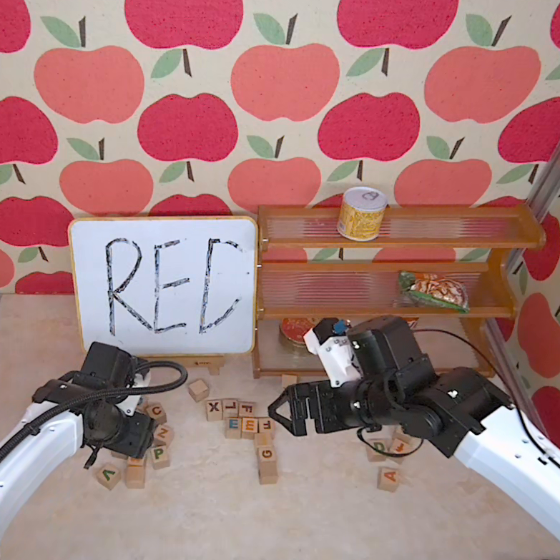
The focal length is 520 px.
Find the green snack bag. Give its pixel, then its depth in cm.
(437, 288), 95.5 cm
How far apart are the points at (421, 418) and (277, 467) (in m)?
0.463
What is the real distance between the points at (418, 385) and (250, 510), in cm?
44.4
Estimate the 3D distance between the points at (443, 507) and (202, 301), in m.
0.565
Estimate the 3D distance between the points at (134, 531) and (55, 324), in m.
0.512
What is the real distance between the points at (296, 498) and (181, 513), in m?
0.203
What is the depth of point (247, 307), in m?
1.014
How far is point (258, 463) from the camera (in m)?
0.951
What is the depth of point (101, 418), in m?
0.653
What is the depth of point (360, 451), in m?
0.979
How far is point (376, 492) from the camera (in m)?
0.930
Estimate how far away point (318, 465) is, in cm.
95.7
